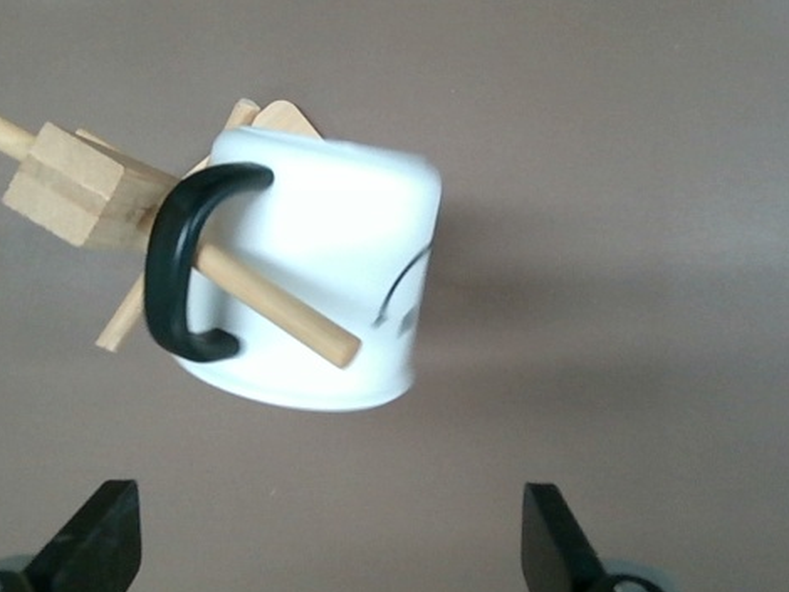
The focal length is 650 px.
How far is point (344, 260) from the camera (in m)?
0.23
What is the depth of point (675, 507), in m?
0.51
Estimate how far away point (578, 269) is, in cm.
50.5
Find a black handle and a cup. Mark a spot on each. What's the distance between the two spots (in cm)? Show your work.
Black handle: pixel (183, 215), depth ≈ 18.7 cm
Cup: pixel (331, 218), depth ≈ 22.5 cm
Difference across the image ≈ 4.0 cm
Depth difference = 22.5 - 18.7 = 3.8 cm
Straight-line distance = √(difference across the image² + depth difference²) = √(4.0² + 3.8²) = 5.5 cm
